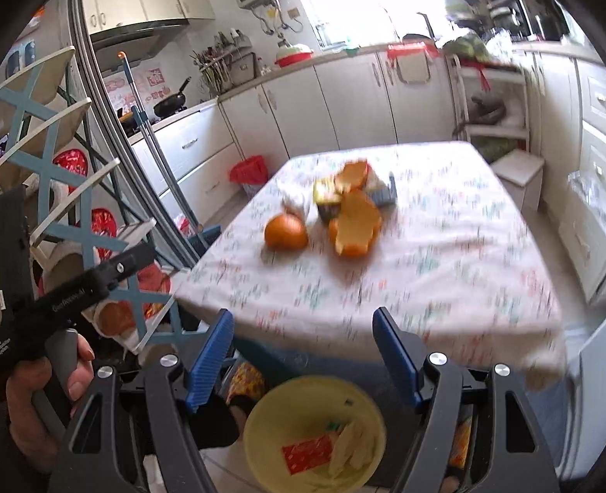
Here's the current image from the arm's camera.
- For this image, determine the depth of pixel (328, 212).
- approximately 0.33 metres
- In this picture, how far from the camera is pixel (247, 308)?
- approximately 0.27 metres
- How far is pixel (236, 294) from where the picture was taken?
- approximately 0.29 metres
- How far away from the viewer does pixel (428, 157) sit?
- approximately 0.43 metres
